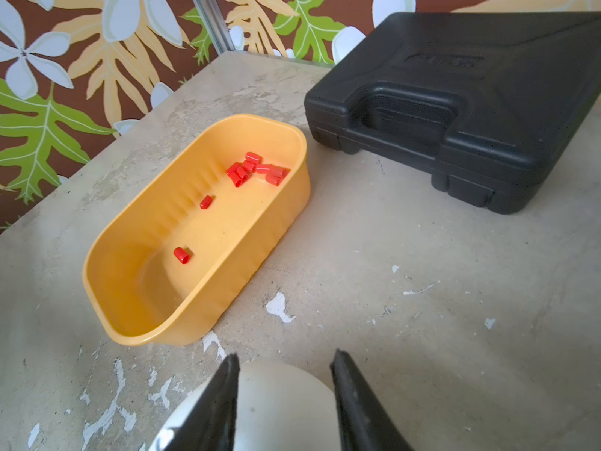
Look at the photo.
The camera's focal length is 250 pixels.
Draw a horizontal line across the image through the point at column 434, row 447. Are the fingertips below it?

No.

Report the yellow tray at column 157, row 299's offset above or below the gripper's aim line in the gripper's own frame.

Down: 11.1 centimetres.

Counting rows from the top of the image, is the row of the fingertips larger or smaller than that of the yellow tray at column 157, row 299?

Larger.

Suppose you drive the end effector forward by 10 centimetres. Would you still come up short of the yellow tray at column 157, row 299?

Yes.

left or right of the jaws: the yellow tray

Left.

